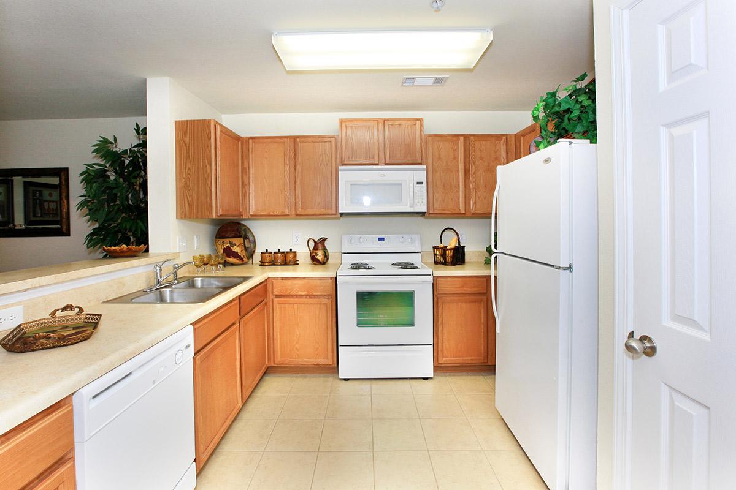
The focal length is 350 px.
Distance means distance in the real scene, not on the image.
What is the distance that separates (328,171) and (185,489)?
2.42 m

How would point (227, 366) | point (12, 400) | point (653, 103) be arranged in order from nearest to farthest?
point (12, 400) < point (653, 103) < point (227, 366)

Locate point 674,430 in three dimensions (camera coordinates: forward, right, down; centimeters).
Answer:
(99, 87, 53)

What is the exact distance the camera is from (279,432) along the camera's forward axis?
2.13 m

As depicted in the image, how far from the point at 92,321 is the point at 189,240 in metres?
1.63

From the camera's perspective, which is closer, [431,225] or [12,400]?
[12,400]

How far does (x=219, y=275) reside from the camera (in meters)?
2.62

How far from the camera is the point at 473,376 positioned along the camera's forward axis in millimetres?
2906

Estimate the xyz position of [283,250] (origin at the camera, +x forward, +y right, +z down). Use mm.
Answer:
(3492, -842, 58)

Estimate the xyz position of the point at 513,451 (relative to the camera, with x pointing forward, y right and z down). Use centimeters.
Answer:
(193, 80, 114)

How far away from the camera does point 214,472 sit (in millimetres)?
1775

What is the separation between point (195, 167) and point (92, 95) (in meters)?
1.16

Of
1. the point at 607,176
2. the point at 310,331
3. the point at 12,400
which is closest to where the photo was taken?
the point at 12,400

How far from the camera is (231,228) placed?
3.34 m

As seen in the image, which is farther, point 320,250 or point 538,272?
point 320,250

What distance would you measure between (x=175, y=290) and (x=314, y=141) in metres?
1.70

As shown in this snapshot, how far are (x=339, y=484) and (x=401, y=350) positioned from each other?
1222mm

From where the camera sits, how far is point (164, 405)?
1.33m

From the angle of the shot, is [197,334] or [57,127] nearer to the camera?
[197,334]

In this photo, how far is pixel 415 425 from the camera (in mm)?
2182

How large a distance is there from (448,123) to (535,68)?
3.38 ft

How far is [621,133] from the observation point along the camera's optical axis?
1202 mm

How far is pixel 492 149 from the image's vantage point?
3.14 meters
